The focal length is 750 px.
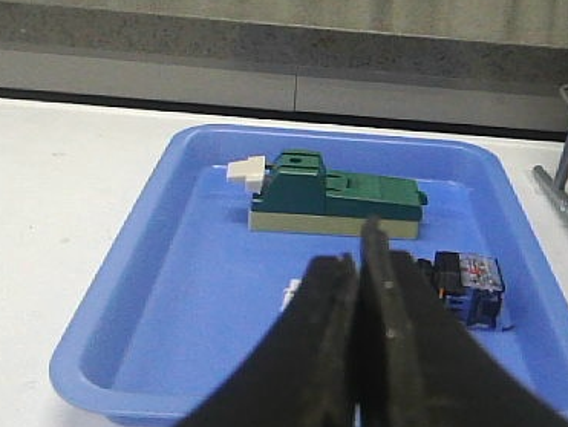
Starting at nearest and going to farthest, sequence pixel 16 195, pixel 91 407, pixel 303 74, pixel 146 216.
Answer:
pixel 91 407
pixel 146 216
pixel 16 195
pixel 303 74

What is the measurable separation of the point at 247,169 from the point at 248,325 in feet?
0.42

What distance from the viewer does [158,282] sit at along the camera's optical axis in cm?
47.5

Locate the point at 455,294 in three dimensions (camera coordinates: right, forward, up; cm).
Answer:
(9.9, 43.3, -4.7)

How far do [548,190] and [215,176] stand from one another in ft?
0.90

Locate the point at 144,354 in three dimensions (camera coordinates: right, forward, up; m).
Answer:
(-0.073, 0.418, -0.073)

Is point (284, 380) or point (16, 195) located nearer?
point (284, 380)

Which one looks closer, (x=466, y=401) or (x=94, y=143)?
(x=466, y=401)

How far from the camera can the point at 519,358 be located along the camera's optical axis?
42.3cm

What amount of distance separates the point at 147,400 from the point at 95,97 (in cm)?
45.8

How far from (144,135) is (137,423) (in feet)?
1.20

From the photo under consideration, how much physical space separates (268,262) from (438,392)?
0.42m

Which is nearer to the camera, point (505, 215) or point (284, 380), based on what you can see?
point (284, 380)

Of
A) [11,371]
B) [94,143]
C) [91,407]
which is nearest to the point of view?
[91,407]

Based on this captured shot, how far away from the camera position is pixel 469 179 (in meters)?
0.60

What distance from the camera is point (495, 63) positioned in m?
0.68

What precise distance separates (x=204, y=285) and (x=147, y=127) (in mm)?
265

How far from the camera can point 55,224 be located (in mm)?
541

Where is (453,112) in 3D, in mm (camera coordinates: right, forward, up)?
(166, 719, 98)

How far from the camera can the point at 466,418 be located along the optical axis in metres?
0.07

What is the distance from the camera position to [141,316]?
44.4 centimetres

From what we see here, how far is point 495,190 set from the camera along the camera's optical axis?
549 millimetres

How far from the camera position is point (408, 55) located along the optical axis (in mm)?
689
